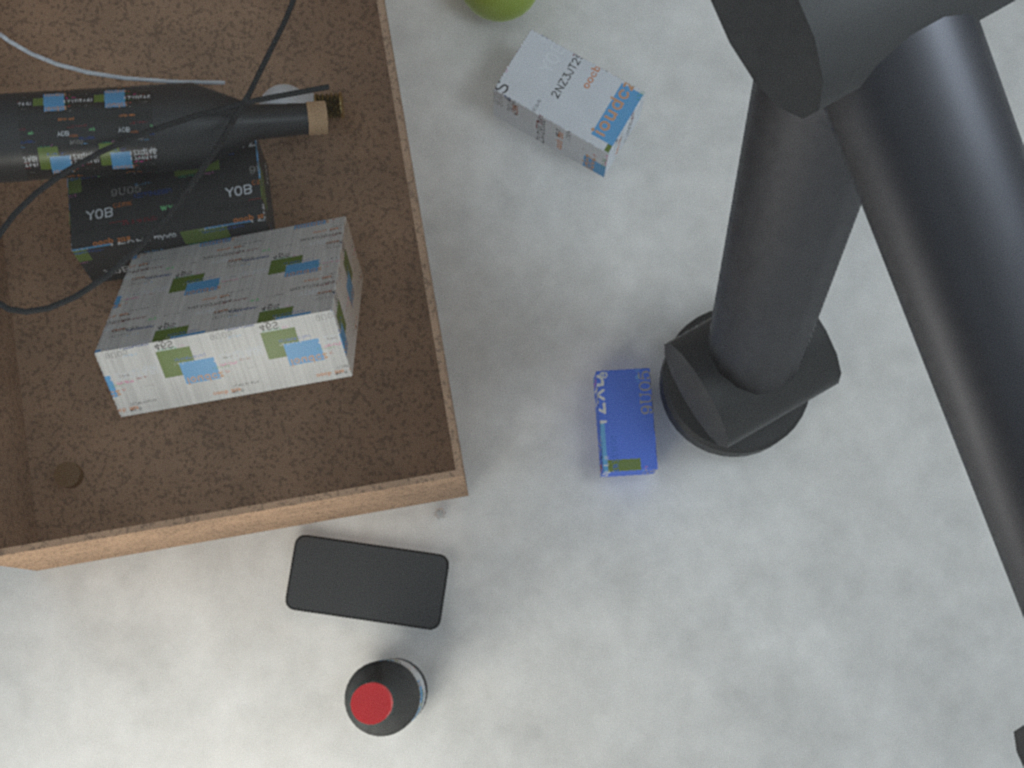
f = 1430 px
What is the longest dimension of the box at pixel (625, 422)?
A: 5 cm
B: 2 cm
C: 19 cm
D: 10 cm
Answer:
D
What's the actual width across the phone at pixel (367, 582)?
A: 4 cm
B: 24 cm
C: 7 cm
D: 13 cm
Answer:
C
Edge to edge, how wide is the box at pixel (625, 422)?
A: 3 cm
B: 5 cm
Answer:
B
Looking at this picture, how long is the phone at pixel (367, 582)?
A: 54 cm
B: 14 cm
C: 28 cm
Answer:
B
